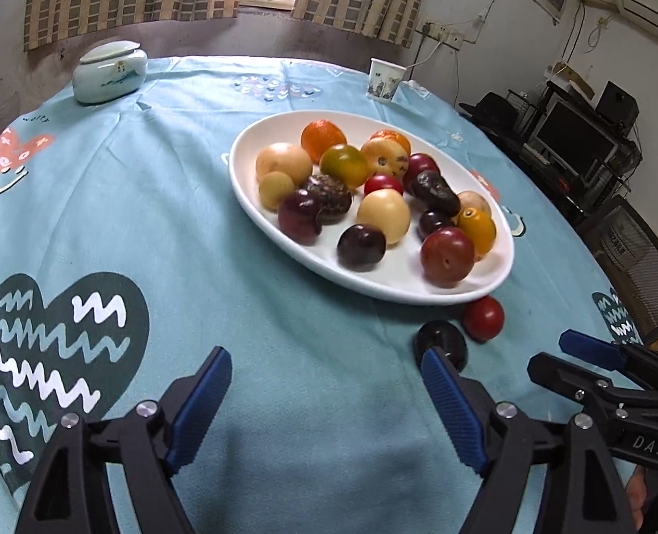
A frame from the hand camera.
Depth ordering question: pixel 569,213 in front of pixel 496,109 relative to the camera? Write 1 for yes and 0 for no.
1
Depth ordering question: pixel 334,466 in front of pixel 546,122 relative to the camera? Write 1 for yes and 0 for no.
1
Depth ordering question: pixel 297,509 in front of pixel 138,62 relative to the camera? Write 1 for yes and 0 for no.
1
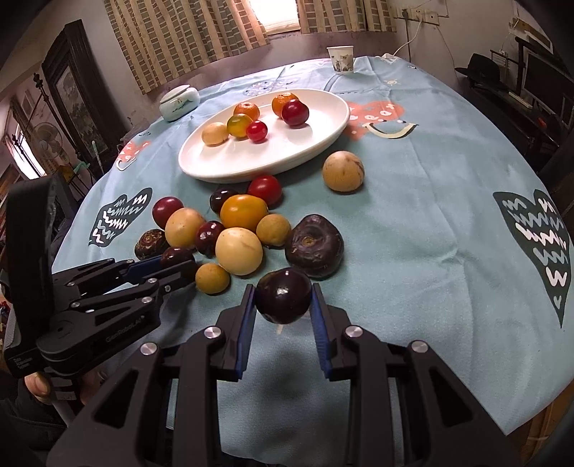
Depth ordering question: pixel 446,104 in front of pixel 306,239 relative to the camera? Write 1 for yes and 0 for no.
0
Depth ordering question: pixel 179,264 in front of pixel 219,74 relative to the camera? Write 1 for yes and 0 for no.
1
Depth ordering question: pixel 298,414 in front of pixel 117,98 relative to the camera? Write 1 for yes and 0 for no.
1
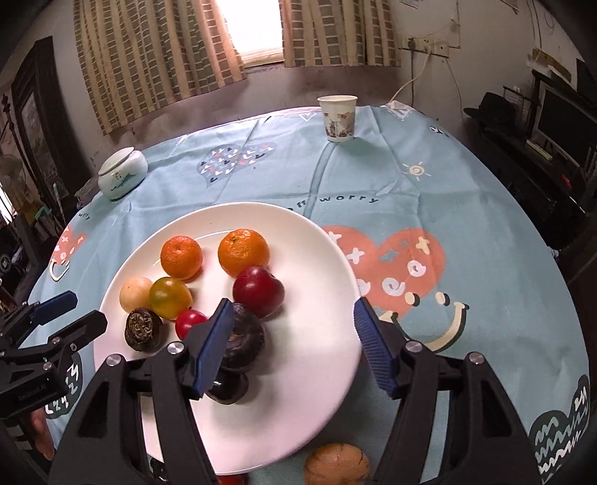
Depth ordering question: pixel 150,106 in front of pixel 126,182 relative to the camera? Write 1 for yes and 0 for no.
0
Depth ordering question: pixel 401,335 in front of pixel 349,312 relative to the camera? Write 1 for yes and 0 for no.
1
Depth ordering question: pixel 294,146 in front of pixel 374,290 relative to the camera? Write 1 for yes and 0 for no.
0
